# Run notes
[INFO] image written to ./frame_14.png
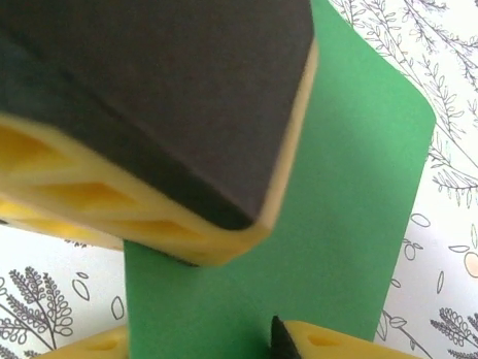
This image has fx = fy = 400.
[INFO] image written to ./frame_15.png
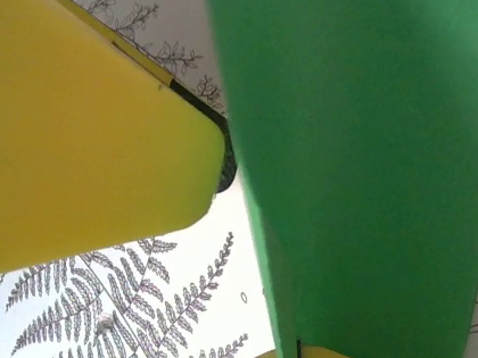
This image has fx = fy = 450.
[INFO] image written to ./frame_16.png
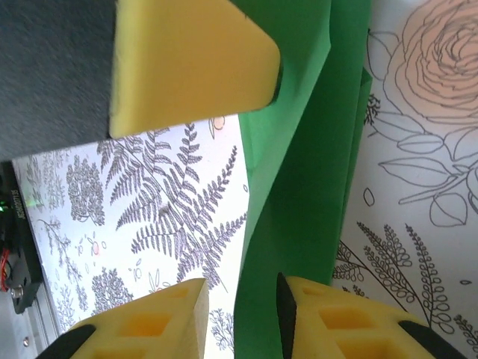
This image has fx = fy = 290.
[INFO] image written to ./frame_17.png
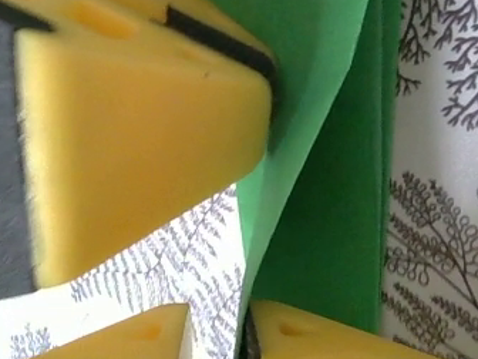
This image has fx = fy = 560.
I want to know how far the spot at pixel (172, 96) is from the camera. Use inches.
2.8 inches.

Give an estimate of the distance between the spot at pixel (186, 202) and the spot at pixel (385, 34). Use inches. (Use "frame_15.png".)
About 2.8 inches.

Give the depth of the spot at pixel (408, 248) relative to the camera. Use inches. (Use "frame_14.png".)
Roughly 5.6 inches from the viewpoint.

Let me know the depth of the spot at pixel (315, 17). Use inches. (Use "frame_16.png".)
The depth is 3.7 inches.

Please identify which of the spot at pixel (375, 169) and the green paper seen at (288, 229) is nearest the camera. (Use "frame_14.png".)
The green paper seen at (288, 229) is closer to the camera.

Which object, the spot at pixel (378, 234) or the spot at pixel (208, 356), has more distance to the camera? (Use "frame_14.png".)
Looks like the spot at pixel (378, 234).

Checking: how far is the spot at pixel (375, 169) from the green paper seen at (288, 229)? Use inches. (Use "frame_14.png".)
Best guess: 1.8 inches.

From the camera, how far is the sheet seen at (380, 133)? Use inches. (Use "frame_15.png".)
It's 4.1 inches away.

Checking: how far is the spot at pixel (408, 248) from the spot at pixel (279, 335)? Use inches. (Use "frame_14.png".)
Best guess: 2.9 inches.

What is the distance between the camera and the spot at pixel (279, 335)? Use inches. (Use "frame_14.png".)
That's 3.5 inches.

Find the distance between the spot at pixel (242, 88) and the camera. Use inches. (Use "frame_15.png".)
4.8 inches.

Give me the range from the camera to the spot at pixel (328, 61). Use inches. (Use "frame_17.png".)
It's roughly 3.5 inches from the lens.

